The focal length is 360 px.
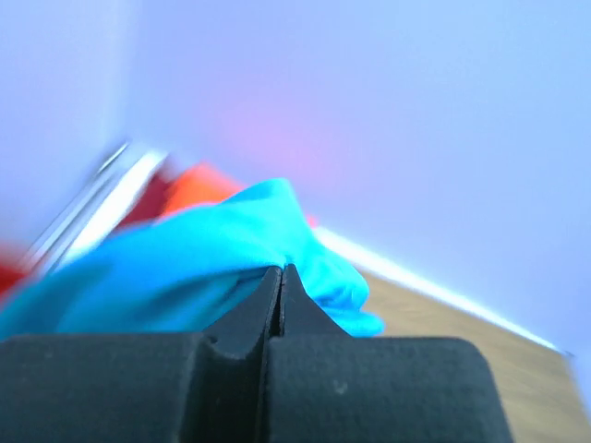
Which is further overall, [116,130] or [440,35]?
[116,130]

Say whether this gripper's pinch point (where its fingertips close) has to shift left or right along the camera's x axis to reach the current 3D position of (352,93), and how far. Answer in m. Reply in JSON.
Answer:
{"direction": "right", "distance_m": 0.088}

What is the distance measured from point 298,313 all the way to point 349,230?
2.179ft

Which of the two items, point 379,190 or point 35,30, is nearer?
point 35,30

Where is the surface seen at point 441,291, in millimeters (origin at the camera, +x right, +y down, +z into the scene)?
(336, 152, 841)

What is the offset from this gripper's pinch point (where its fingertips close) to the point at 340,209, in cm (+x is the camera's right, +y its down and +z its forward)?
(8.9, -5.0, 56.1)

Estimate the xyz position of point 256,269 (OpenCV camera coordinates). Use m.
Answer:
(-0.017, 0.017, 0.145)

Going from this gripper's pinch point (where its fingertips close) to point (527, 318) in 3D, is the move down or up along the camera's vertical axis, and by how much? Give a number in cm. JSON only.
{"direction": "down", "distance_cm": 21.4}

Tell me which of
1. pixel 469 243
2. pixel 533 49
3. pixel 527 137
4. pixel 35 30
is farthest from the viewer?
pixel 469 243

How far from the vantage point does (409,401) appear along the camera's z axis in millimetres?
30

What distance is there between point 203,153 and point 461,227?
51.1cm

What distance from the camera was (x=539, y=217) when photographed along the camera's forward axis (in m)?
0.664

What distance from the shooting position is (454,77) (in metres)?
0.506

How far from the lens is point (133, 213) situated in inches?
20.42

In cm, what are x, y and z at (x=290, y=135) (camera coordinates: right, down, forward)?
(-1.3, -15.2, 60.5)

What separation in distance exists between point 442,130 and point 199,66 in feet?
1.271

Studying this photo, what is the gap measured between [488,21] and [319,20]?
0.698ft

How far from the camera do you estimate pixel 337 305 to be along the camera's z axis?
17.4cm

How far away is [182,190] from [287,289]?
48.9cm

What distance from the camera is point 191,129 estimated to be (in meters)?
0.620

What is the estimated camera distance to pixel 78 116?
50.8cm

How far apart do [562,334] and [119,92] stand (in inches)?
45.25

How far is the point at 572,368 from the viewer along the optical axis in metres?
0.893

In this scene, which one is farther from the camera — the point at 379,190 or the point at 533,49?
the point at 379,190

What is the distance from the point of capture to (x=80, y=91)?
48.1 centimetres

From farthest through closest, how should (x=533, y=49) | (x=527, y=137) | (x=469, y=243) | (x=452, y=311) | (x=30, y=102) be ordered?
(x=452, y=311)
(x=469, y=243)
(x=527, y=137)
(x=533, y=49)
(x=30, y=102)

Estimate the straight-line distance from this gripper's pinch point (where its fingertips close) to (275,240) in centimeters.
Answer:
2.0
